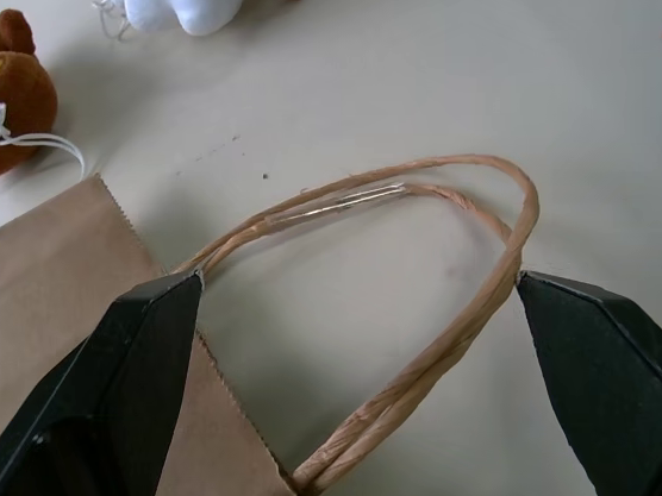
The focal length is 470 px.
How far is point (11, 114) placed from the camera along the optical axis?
21.3 cm

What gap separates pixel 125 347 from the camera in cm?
6.6

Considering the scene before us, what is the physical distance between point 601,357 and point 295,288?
0.10 meters

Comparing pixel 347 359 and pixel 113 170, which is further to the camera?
pixel 113 170

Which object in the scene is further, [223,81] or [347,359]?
[223,81]

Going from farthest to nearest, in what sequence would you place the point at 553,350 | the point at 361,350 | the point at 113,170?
the point at 113,170
the point at 361,350
the point at 553,350

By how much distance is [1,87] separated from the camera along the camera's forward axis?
0.21 m

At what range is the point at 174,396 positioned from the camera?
82 millimetres

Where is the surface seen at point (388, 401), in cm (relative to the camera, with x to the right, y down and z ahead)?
(1.2, 3.3, 9.9)

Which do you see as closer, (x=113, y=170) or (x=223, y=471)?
(x=223, y=471)

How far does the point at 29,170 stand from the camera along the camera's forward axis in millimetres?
239

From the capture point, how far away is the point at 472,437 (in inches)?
4.16

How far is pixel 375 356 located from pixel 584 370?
0.201ft

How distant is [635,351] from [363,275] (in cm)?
8.7

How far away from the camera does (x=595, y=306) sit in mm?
77

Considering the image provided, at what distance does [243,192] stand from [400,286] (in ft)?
0.24

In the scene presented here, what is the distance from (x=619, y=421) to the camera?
7.0 cm

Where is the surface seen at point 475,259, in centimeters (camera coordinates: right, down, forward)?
(4.3, 0.4, 13.9)

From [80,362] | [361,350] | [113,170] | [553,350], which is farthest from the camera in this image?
[113,170]

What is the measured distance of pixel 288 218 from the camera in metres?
0.17

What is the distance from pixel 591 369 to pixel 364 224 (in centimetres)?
9.1

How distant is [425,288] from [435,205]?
0.03m

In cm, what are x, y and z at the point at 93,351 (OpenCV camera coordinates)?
(-3.4, 1.5, 6.6)
